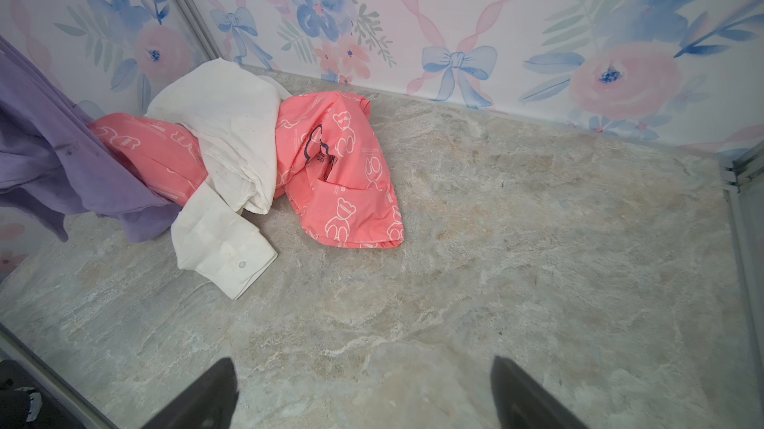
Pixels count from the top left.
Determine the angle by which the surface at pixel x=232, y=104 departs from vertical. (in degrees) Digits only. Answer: 74
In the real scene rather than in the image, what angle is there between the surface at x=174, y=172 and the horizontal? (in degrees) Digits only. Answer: 48
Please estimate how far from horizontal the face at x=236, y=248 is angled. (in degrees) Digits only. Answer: 39
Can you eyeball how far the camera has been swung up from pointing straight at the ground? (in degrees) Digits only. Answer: 31
